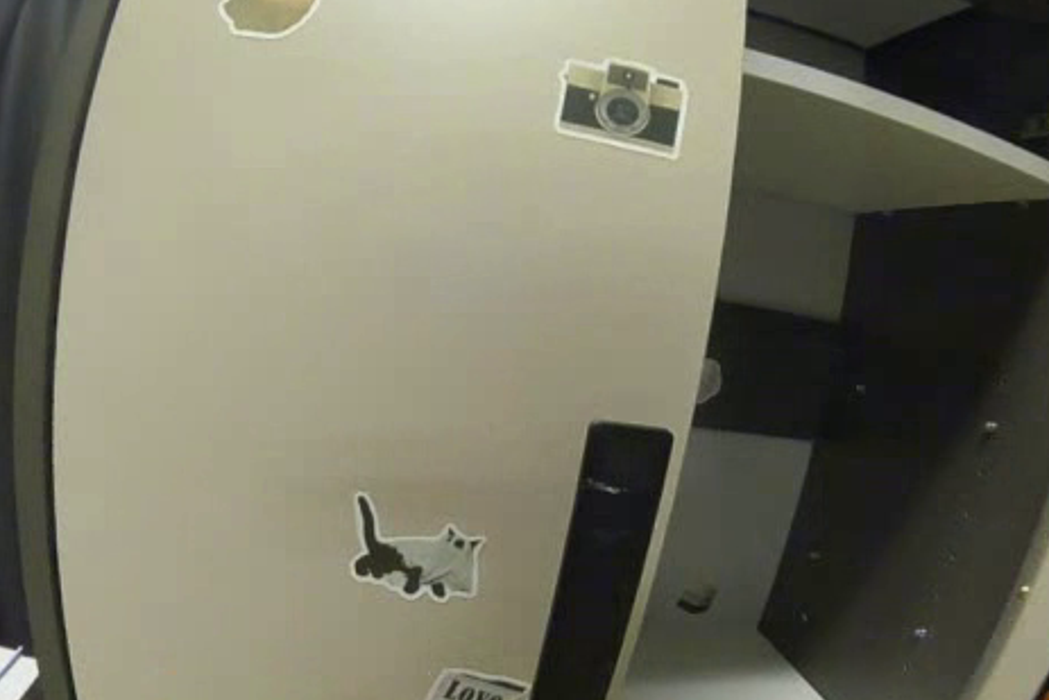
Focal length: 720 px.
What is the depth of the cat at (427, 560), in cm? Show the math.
Physical span ≈ 4.8 cm
Endpoints: (361, 537), (474, 577)
Span in pixels = sqrt((474 - 361)^2 + (577 - 537)^2) = 120 px
Depth = focal length * physical span / span in pixels = 720 * 4.8 / 120 = 28.8 cm
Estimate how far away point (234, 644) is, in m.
0.277
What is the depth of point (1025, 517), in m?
0.324
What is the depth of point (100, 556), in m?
0.262
